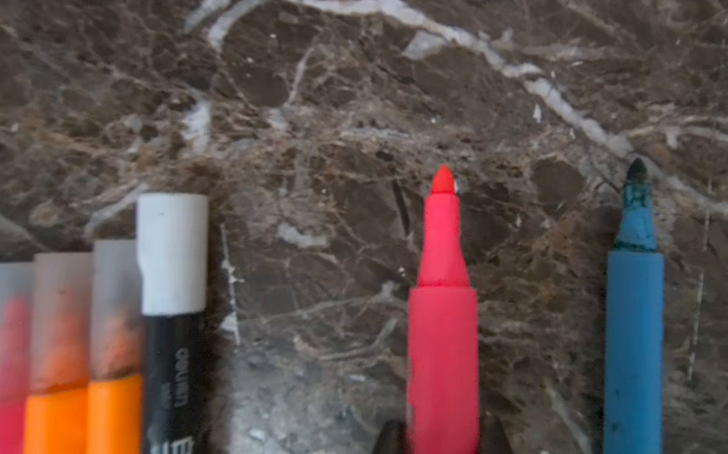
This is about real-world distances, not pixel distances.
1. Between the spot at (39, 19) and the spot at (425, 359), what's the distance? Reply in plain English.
Around 15.9 centimetres.
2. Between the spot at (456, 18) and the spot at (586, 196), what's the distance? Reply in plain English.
Around 6.7 centimetres.
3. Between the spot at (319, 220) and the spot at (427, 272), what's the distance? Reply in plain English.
Around 5.1 centimetres.
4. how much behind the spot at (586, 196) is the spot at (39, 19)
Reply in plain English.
Around 3.5 centimetres deeper.
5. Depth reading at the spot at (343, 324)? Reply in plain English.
Maybe 12.7 centimetres.
